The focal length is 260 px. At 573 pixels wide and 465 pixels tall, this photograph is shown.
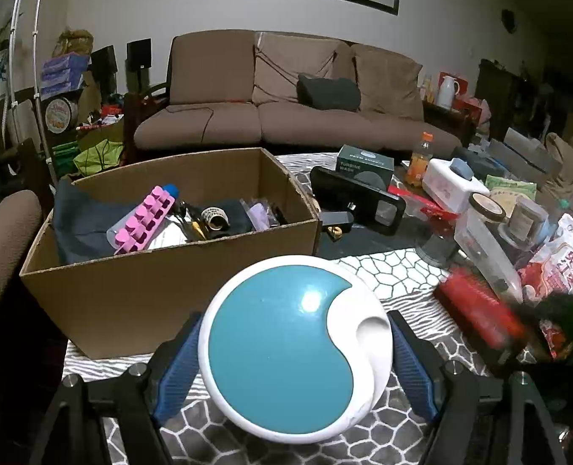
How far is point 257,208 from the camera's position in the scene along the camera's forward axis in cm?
36.8

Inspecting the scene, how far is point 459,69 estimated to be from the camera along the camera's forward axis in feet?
5.686

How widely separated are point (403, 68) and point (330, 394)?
81.97 inches

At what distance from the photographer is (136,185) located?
0.319 meters

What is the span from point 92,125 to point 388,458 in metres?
1.725

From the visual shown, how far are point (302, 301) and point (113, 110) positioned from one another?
5.631 feet

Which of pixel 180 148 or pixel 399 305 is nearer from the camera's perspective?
pixel 399 305

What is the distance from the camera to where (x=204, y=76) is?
137.9 cm

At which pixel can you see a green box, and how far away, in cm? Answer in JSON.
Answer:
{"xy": [365, 162], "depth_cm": 49.6}

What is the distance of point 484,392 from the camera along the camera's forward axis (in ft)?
0.181

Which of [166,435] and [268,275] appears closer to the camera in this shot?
[268,275]

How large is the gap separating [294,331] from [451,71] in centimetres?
274.8

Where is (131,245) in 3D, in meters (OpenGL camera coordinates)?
(-0.143, -0.010, -0.212)

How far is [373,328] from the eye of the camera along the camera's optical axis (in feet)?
0.312

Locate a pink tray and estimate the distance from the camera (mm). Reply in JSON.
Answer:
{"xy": [146, 221], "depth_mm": 235}

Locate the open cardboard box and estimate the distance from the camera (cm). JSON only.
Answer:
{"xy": [171, 285], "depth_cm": 20.4}

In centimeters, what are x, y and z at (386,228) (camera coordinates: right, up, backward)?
(19.5, 1.0, -48.2)

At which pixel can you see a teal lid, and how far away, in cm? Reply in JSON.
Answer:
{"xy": [294, 348], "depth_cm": 8.9}

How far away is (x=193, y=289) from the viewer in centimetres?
21.7

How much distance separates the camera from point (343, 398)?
7.9 centimetres

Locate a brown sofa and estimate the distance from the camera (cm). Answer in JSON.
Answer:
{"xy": [289, 108], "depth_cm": 132.0}

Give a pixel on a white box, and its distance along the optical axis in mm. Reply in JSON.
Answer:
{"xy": [454, 190], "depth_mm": 533}

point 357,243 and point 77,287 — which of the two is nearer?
point 77,287
